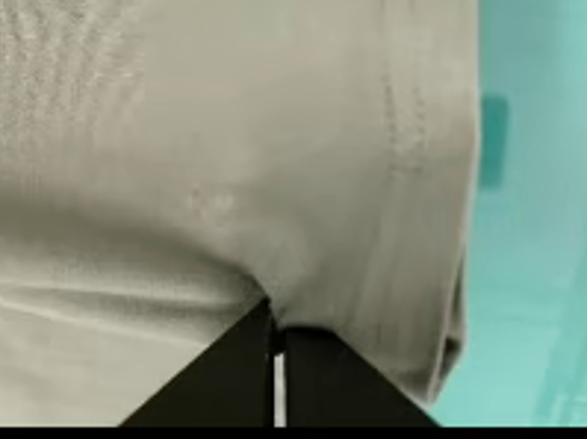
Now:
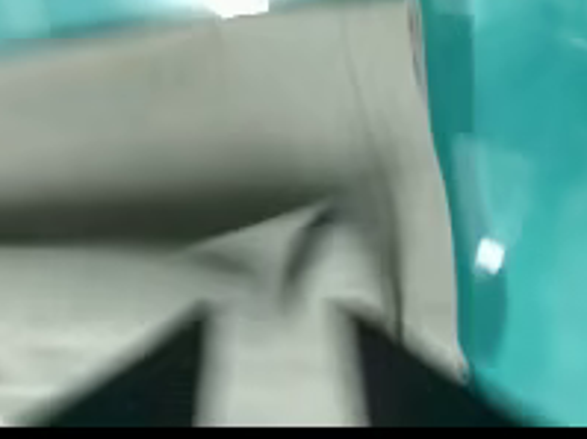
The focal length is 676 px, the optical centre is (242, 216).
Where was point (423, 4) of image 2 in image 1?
moved
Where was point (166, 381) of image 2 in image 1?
on the gripper
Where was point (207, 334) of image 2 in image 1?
on the gripper
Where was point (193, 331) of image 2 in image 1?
on the gripper
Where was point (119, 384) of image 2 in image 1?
on the gripper
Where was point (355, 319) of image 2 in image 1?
on the gripper
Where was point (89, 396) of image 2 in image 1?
on the gripper
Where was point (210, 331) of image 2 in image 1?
on the gripper
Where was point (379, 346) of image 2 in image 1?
on the gripper
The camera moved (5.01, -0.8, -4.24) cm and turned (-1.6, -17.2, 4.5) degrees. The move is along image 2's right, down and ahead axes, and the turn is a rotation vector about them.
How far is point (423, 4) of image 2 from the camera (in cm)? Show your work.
Match in image 1: it moved, so can't triangulate
Depth ≈ 20.3 cm
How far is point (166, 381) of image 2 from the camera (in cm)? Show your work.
Match in image 1: it moves with the camera, so can't triangulate
Depth ≈ 11.9 cm
